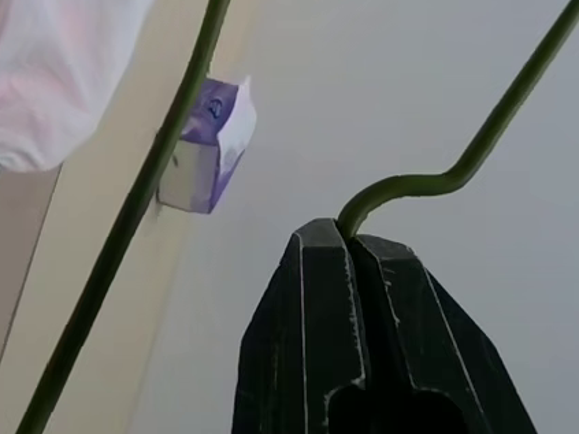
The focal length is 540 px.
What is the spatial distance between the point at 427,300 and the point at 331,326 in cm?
1.4

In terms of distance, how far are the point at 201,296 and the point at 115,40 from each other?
483mm

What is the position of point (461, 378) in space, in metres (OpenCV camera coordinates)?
(0.019, 0.018, 0.060)

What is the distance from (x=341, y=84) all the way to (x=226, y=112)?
11.30 inches

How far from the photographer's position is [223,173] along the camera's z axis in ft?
1.76

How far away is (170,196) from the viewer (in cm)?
54.3

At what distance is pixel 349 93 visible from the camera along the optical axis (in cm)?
73.8

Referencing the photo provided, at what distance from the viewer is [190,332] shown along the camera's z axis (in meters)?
0.71

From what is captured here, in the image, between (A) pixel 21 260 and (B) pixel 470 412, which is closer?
(B) pixel 470 412

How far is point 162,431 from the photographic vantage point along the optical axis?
0.70m

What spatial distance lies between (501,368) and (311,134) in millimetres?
682

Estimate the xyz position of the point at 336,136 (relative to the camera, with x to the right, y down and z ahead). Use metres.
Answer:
(0.064, -0.109, 0.731)

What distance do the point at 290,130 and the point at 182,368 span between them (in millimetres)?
345

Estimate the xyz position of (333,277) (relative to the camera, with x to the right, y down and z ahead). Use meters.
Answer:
(0.006, 0.008, 0.071)

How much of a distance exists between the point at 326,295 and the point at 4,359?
0.36 m

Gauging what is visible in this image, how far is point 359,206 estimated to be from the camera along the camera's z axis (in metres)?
0.10

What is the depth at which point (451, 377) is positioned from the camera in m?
0.06

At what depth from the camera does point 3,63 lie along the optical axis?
213mm

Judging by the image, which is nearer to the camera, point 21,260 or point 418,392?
point 418,392

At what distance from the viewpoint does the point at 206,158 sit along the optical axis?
50.6 cm
